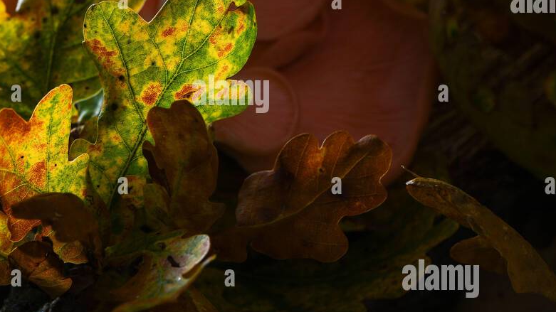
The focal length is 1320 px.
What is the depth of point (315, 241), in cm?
35.0
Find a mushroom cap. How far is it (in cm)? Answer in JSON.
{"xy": [348, 78], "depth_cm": 42.7}
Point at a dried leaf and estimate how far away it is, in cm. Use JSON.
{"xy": [347, 273], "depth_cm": 39.0}
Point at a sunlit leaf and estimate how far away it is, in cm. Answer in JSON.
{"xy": [53, 7], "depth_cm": 37.5}
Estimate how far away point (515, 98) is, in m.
0.429
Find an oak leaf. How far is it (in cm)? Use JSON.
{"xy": [165, 65], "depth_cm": 34.8}
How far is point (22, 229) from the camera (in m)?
0.342
